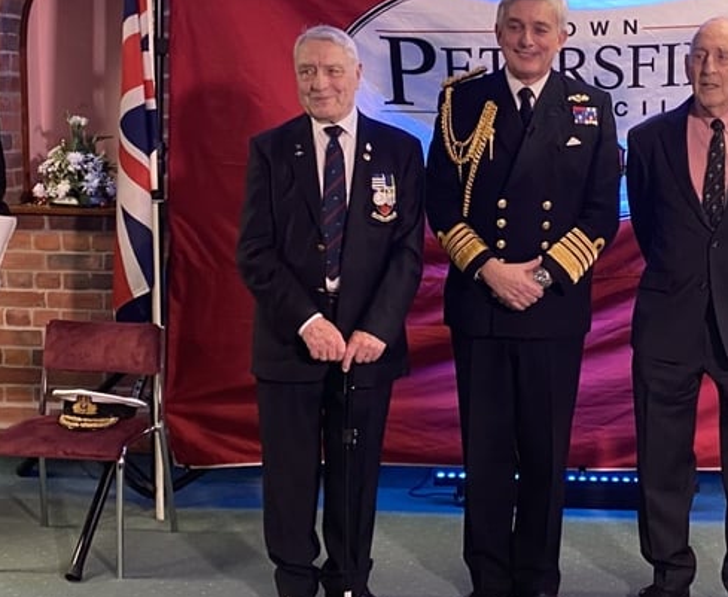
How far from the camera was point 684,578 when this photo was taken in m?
3.26

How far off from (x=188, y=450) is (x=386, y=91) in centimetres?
144

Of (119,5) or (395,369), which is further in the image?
(119,5)

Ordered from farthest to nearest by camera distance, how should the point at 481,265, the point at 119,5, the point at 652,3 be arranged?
the point at 119,5 → the point at 652,3 → the point at 481,265

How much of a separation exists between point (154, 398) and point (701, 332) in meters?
1.75

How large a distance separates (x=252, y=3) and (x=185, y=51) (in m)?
0.28

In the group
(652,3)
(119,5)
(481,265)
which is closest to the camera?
(481,265)

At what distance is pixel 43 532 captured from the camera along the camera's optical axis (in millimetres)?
3961

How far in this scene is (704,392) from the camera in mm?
4157

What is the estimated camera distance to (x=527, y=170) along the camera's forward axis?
305 centimetres

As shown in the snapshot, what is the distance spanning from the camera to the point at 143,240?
13.3 feet

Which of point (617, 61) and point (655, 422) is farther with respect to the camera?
point (617, 61)

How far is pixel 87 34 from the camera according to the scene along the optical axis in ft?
15.8

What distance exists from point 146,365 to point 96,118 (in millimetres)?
1395

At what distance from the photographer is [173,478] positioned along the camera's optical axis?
4.42m

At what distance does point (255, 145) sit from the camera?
3136mm

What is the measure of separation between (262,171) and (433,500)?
166 centimetres

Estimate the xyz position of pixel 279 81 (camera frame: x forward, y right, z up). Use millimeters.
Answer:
(4052, -285, 730)

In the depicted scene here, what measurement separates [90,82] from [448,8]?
163 cm

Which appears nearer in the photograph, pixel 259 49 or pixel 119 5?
pixel 259 49

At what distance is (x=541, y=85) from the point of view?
309 centimetres

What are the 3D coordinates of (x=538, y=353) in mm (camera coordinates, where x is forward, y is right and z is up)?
(3105, 450, -142)

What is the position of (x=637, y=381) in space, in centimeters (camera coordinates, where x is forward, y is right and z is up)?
(322, 74, -22)
